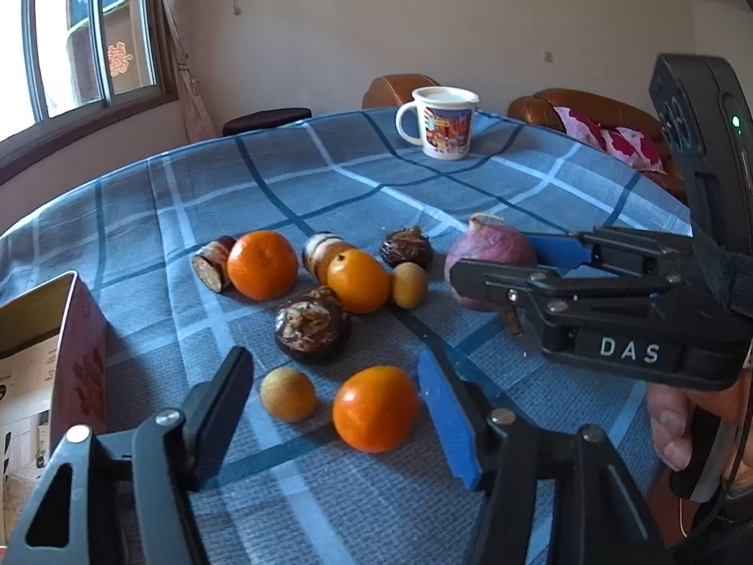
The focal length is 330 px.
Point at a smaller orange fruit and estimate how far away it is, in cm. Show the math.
Pixel: (360, 282)
Endpoints: (338, 253), (379, 308)
Size in the image = sqrt((379 - 338)^2 + (308 - 253)^2) = 69 px
True size: about 4.0 cm
Distance = focal length * true size / size in the image = 330 * 4.0 / 69 = 19.1 cm
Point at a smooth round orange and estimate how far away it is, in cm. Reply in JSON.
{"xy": [375, 406], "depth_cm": 11.9}
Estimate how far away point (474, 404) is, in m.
0.077
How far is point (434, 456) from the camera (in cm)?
12.2
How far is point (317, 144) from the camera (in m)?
0.442
